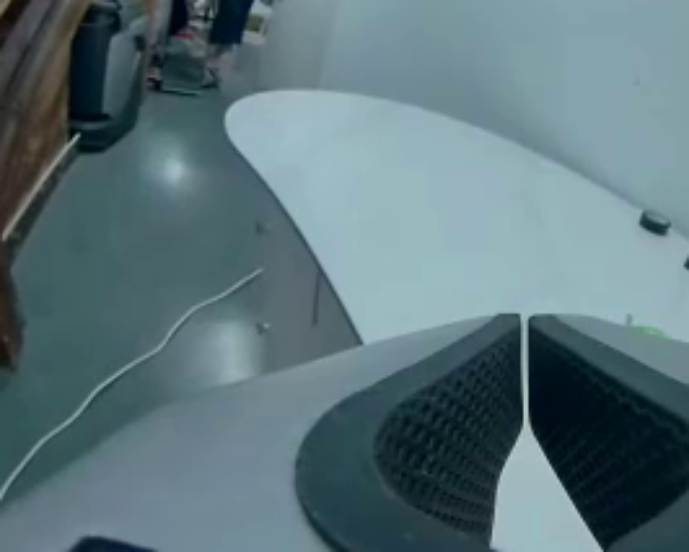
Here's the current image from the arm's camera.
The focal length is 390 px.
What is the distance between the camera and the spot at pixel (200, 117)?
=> About 2.493 metres.
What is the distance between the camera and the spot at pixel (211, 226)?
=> About 1.653 metres.
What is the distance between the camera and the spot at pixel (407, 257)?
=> About 0.378 metres.
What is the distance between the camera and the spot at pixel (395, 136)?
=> About 0.659 metres.
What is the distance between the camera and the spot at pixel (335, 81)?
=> About 2.212 metres.
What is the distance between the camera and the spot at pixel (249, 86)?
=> About 3.209 metres.
